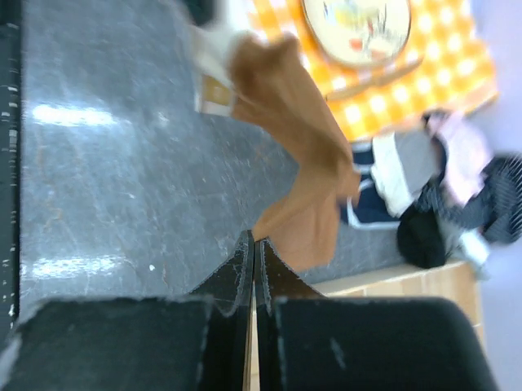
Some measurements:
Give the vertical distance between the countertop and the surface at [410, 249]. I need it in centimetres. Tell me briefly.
It's 2.4 cm up.
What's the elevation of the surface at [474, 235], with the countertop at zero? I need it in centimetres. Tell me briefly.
It's 4.9 cm up.
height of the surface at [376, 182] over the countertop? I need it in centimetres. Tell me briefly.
It's 1.7 cm up.
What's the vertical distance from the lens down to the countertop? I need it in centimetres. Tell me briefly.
The camera is at 44.8 cm.
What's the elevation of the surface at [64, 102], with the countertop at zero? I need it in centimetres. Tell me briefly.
It's 0.0 cm up.
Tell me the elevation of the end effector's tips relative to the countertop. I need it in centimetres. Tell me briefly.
The drop is 30.5 cm.
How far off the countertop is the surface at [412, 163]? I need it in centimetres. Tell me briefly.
Its height is 5.6 cm.
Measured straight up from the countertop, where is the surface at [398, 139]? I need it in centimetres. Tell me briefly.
Its height is 4.6 cm.
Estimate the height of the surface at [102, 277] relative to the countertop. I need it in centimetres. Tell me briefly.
Its height is 0.0 cm.
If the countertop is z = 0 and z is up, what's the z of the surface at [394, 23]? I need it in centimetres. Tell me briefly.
Its height is 1.6 cm.
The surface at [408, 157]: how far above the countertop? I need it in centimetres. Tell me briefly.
It's 5.4 cm up.
